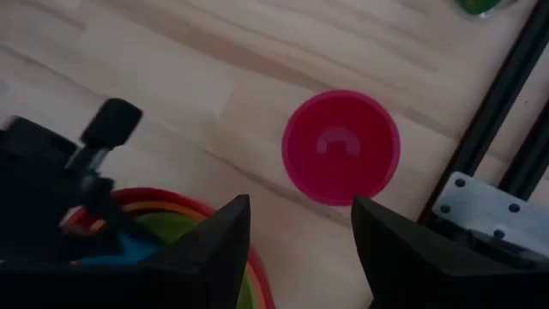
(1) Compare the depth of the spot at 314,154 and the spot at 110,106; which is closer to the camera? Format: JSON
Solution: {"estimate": "spot at 110,106"}
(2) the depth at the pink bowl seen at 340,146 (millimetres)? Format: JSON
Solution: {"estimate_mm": 310}
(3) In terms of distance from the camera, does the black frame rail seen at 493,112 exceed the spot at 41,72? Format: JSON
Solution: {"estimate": false}
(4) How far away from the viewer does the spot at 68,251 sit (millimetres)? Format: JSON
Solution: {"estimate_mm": 193}
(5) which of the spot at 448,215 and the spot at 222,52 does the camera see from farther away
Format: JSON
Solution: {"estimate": "spot at 222,52"}
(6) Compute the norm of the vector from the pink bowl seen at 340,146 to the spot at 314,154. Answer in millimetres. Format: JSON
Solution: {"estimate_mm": 31}
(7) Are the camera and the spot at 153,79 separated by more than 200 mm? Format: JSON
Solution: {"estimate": true}
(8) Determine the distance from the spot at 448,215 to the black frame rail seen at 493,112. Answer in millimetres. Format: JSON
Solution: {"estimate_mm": 114}
